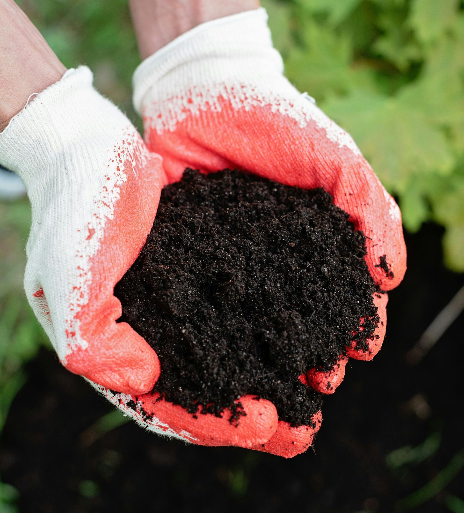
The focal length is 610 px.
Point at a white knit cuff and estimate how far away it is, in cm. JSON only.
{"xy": [209, 53], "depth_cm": 34.9}
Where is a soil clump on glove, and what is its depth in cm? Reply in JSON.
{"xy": [247, 292], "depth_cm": 29.2}
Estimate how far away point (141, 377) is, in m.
0.281
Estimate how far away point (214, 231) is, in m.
0.305
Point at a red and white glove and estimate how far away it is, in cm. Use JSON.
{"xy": [265, 141], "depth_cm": 33.4}
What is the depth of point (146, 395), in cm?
29.1
